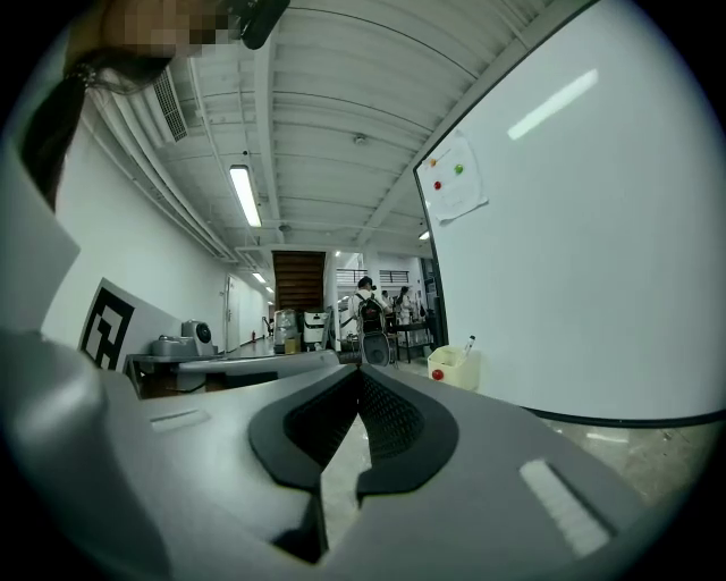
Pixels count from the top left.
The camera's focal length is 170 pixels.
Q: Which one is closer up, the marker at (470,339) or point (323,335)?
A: marker at (470,339)
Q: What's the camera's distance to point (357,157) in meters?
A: 1.64
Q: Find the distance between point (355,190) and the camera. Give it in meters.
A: 2.20
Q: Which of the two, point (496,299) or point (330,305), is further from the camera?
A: point (330,305)
